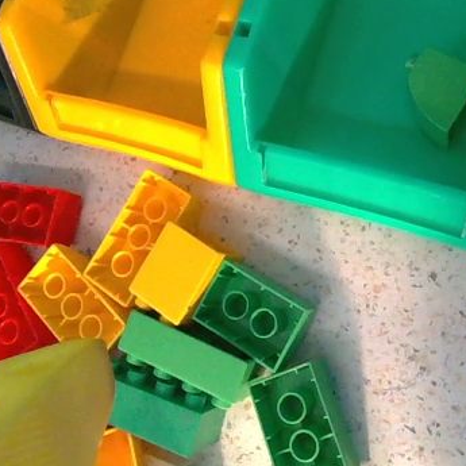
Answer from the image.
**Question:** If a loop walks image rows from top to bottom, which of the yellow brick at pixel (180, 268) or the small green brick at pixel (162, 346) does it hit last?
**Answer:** The small green brick

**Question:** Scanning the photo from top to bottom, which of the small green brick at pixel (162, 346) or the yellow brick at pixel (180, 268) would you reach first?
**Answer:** The yellow brick

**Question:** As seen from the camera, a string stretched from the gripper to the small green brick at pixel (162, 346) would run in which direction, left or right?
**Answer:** Left

